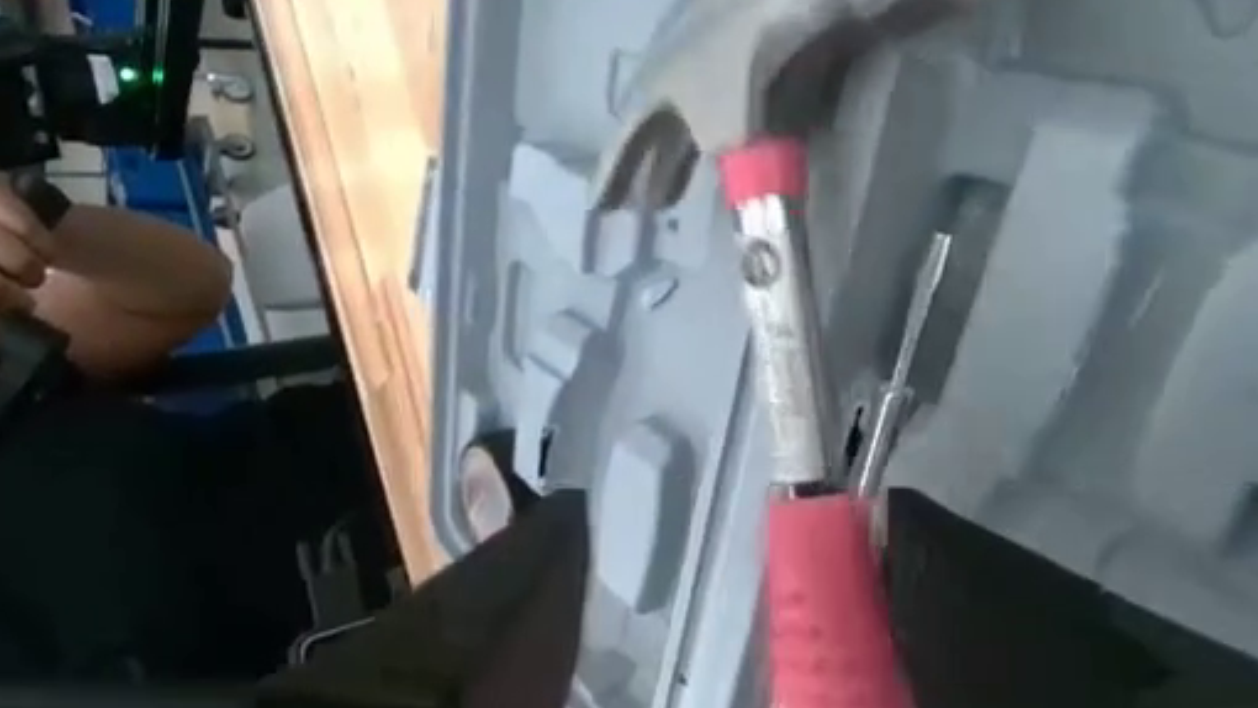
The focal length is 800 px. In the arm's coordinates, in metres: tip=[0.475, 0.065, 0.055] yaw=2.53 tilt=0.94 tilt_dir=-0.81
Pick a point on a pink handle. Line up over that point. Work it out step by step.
Pink handle: pixel (812, 625)
Where the gripper would land: (755, 510)
Offset right in the image ≈ 0.014 m
Offset up in the image ≈ -0.011 m
Image right, in the arm's axes = (cos(yaw), sin(yaw)) = (cos(2.53), sin(2.53)) = (-0.819, 0.574)
Image up, in the arm's axes = (-sin(yaw), cos(yaw)) = (-0.574, -0.819)
Move = offset right × image right + offset up × image up = 0.014 × (-0.819, 0.574) + (-0.011) × (-0.574, -0.819) = (-0.005, 0.017) m
Target = tip + move = (0.475, 0.065) + (-0.005, 0.017) = (0.470, 0.082) m
Length of the move = √((-0.005)² + 0.017²) = 0.018 m
Lined up to begin with (within 0.02 m)? 0.018 < 0.02, so yes
